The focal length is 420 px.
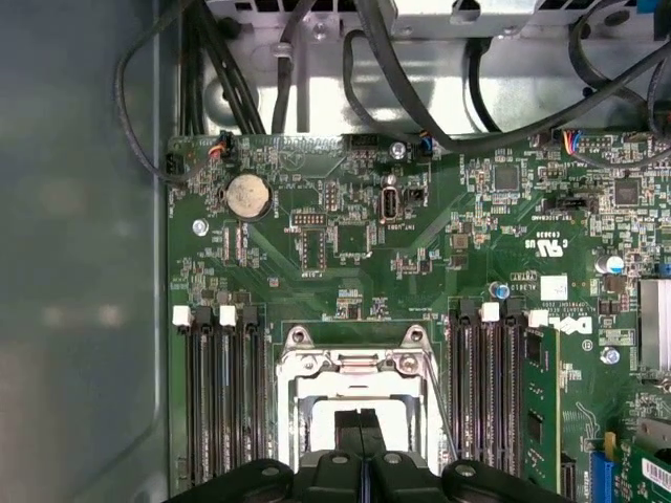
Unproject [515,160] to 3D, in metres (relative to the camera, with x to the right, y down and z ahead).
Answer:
(0.087, -0.046, 0.198)

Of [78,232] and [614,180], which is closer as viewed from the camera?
[78,232]

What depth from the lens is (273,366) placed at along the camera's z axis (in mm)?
197

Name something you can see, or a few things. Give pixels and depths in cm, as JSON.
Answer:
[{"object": "cpu cover", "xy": [354, 365], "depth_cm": 19.2}]

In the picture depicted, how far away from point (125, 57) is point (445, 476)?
0.592 feet

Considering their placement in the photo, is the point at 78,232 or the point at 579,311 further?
the point at 579,311

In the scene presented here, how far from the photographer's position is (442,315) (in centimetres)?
19.7

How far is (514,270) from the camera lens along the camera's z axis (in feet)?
0.649

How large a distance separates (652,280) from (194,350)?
0.704 ft

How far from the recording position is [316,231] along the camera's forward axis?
198 mm

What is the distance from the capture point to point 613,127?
0.681ft

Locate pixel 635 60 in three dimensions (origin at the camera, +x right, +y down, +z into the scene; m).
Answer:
(0.156, -0.101, 0.212)

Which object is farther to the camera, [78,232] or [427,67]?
[427,67]

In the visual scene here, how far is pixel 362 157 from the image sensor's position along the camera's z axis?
0.199 m

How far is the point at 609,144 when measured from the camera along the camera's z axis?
19.8 cm

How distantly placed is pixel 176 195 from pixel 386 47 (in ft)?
0.393

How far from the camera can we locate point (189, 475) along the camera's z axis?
0.196m

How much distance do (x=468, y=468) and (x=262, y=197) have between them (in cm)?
13.7
